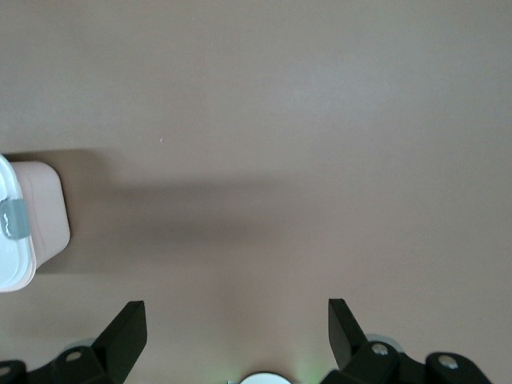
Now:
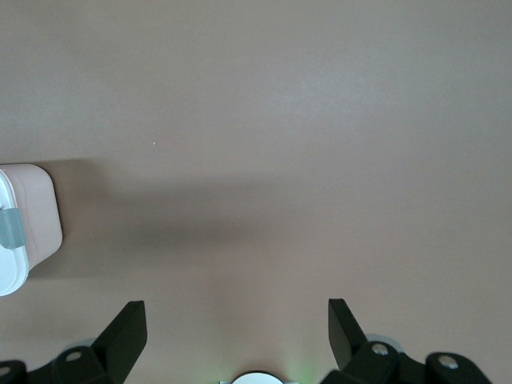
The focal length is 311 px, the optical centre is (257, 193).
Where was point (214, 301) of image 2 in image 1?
[221, 300]
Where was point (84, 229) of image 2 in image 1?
[91, 226]
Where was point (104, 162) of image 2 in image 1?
[111, 158]
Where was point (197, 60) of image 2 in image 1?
[204, 54]
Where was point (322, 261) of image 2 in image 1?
[332, 260]
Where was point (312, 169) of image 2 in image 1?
[322, 165]
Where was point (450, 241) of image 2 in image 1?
[465, 240]
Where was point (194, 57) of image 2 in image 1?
[201, 51]
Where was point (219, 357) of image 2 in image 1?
[226, 357]
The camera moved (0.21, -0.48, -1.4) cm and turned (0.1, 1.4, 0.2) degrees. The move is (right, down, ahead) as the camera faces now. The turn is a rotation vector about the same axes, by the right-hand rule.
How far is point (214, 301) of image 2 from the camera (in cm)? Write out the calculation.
Same point in image 1: (221, 300)
Lens distortion: small
Without the rotation = (221, 300) rotated by (-0.1, -1.4, -0.2) degrees = (214, 301)
Disparity in x = 214 - 214 = 0 px, too small to triangulate
Depth: about 67.5 cm
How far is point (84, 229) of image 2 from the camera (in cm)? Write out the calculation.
Same point in image 1: (91, 226)
Lens distortion: small
Without the rotation = (91, 226) rotated by (-0.1, -1.4, -0.2) degrees = (81, 228)
Disparity in x = 81 - 84 = -3 px, too small to triangulate
Depth: about 65.9 cm
